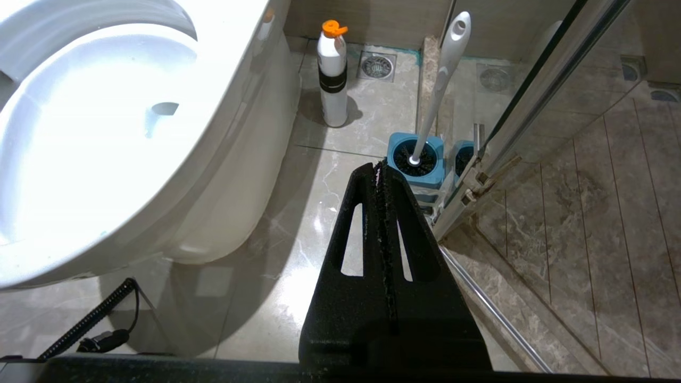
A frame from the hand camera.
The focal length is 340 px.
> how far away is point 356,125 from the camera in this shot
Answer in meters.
0.835 meters.
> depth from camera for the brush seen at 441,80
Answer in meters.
0.437 meters.
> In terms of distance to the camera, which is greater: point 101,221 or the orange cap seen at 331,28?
The orange cap seen at 331,28.
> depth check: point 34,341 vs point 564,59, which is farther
Point 34,341.
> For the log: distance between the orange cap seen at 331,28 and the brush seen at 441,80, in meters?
0.260 meters.
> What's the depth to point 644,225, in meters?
0.698 meters.
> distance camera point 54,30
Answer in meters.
0.483 meters.
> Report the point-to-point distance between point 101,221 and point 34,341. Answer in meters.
0.544 meters.
